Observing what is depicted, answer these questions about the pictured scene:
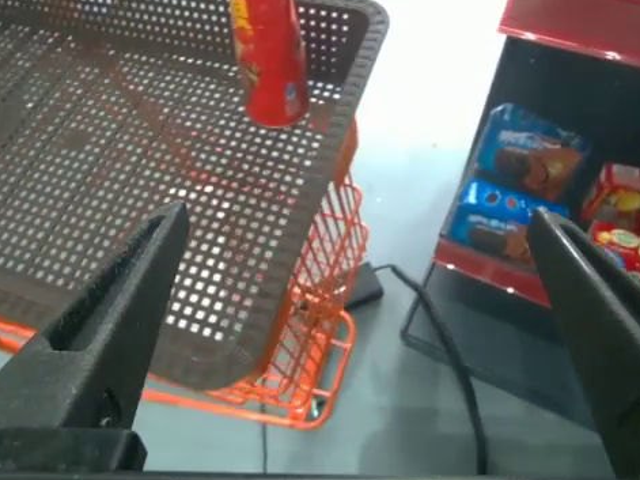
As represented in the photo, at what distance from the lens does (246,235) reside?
0.392m

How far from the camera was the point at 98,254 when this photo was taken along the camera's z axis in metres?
0.391

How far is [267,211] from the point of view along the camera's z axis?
1.314ft

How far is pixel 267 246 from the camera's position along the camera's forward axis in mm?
381

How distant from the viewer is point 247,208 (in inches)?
15.92

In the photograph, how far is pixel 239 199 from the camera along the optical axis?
0.412 metres

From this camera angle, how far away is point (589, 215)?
68.1 centimetres
